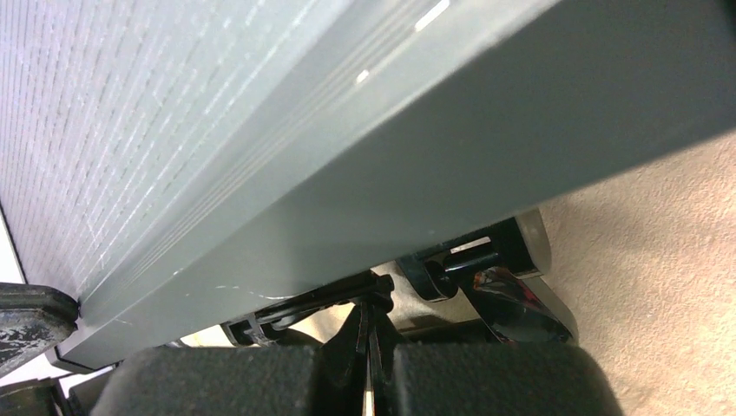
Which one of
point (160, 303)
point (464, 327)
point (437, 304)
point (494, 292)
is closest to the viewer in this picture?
point (160, 303)

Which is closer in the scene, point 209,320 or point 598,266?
point 209,320

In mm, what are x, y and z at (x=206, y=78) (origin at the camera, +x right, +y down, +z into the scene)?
(-21, -16, 46)

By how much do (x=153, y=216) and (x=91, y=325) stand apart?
0.072 meters

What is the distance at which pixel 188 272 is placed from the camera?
0.062 metres

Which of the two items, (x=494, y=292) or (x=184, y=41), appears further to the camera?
(x=494, y=292)

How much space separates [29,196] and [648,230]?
0.204 meters

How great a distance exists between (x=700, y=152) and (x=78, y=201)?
159 millimetres

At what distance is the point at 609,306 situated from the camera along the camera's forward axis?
0.371 feet

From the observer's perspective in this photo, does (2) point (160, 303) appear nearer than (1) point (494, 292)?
Yes

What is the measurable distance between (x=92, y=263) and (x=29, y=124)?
0.172 feet

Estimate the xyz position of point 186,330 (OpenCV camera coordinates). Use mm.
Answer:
(-45, 28, 90)

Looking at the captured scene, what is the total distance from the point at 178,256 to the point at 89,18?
4.7 cm

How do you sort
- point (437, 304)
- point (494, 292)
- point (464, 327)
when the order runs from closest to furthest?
1. point (494, 292)
2. point (464, 327)
3. point (437, 304)

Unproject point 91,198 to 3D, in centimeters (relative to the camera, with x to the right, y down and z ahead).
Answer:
(-6.8, -0.4, 8.9)

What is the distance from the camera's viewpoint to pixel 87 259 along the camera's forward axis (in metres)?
0.103

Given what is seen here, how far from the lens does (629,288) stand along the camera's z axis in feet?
0.357

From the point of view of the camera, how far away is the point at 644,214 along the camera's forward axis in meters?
0.103

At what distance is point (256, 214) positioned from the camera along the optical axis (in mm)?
45

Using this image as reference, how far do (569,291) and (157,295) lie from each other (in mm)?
115

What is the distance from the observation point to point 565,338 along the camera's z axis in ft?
0.336

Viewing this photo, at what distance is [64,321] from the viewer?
11.5 cm

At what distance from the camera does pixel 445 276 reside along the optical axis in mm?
100
